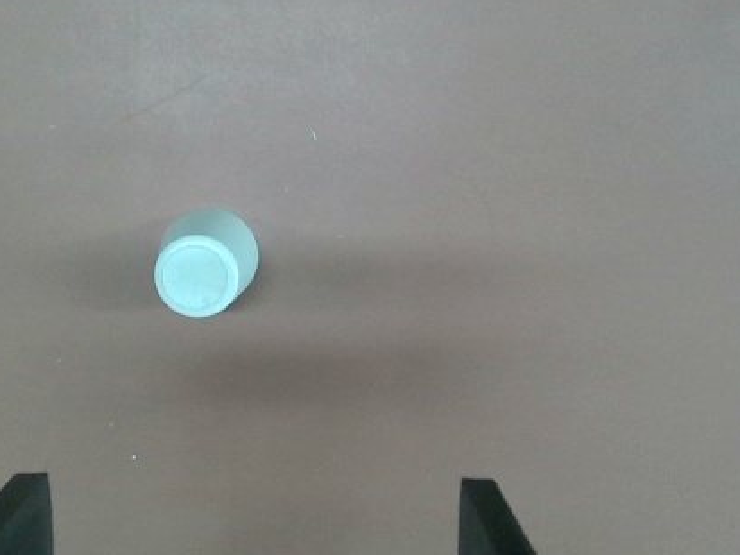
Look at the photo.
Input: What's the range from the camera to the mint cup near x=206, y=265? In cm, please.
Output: Maybe 45.0 cm.
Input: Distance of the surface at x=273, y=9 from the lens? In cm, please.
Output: 50.0 cm, roughly.
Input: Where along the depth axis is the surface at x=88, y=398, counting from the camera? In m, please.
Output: The depth is 0.545 m.
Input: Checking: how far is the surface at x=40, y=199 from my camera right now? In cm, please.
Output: Approximately 50.8 cm.
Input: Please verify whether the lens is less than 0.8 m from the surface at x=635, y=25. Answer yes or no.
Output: Yes
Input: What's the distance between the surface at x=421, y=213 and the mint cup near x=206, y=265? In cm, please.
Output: About 18.1 cm.
